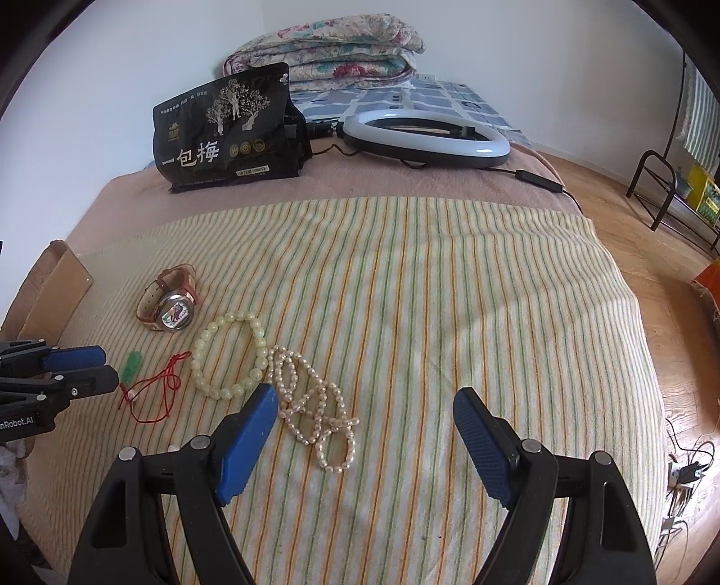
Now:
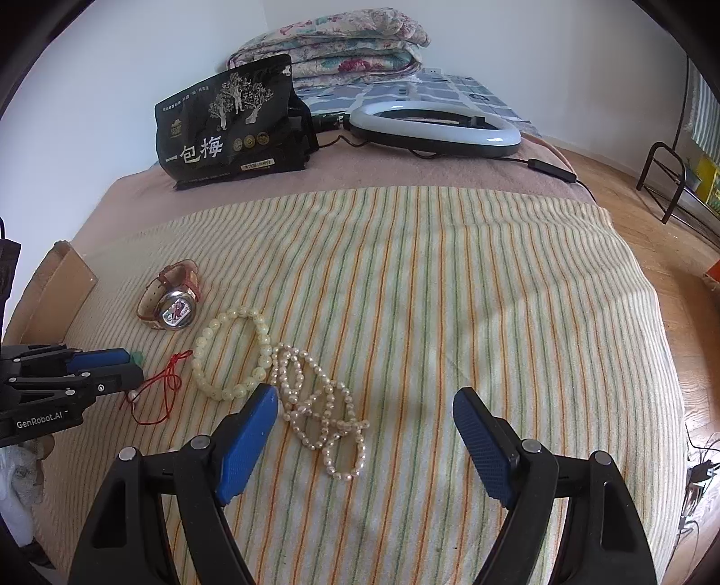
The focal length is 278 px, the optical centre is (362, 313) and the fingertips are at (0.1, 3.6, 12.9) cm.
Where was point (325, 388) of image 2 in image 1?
[317, 387]
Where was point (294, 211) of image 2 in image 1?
[288, 219]
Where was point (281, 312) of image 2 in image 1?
[276, 317]
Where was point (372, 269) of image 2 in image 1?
[362, 277]
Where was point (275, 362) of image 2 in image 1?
[271, 363]
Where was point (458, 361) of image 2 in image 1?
[441, 364]
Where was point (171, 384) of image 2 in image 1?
[170, 383]
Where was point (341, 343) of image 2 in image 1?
[333, 346]
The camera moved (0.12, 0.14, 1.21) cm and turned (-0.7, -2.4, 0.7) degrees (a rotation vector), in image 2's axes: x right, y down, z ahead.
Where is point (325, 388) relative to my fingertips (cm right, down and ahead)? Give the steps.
Match in image 1: (317, 387)
Lens distortion: small
Corrected for the turn = (317, 387) rotated by (0.7, 2.4, -0.7) degrees = (330, 383)
Parallax in x = 330 - 325 = 5 px, too small to triangulate
Estimated depth: about 13.7 cm
Right of the camera = (x - centre x) * depth / focal length = (325 - 362) * 13.7 / 278 = -1.8 cm
Down from the camera = (y - centre y) * depth / focal length = (388 - 313) * 13.7 / 278 = 3.7 cm
Offset = (right, down, depth) - fingertips = (-1.8, 3.7, 13.7) - (0.1, 3.6, 12.9) = (-1.9, 0.1, 0.8) cm
Would the fingertips close on that exact spot? maybe
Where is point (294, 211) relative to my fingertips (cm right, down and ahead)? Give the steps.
Match in image 1: (288, 219)
Lens distortion: small
Corrected for the turn = (288, 219) rotated by (0.7, 2.4, -0.7) degrees = (299, 217)
Parallax in y = 217 - 211 = 6 px, too small to triangulate
Estimated depth: about 23.0 cm
Right of the camera: about -6.1 cm
Down from the camera: about -9.0 cm
Offset = (right, down, depth) - fingertips = (-6.1, -9.0, 23.0) - (0.1, 3.6, 12.9) = (-6.2, -12.6, 10.1) cm
Would the fingertips close on that exact spot? no
